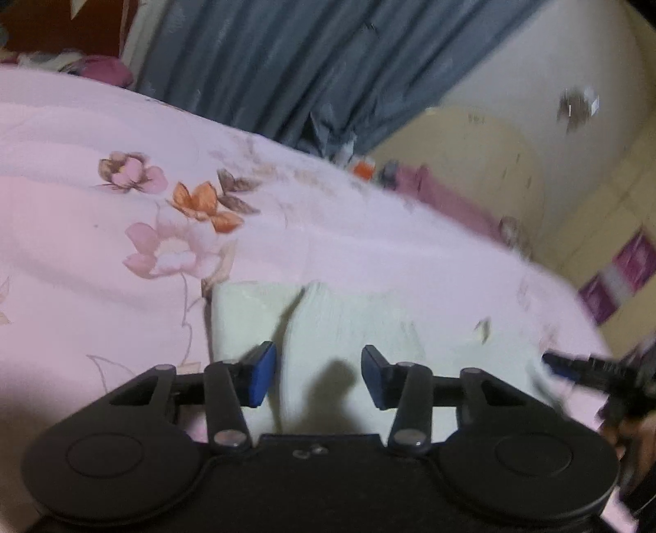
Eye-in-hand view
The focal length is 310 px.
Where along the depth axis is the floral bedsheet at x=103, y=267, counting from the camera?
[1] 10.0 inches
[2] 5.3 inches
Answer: 2
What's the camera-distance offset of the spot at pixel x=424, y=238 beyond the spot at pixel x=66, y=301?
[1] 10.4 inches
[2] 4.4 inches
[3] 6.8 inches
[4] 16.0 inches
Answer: 1
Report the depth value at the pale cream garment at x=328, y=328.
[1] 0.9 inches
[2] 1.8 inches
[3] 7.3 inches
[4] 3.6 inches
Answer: 3
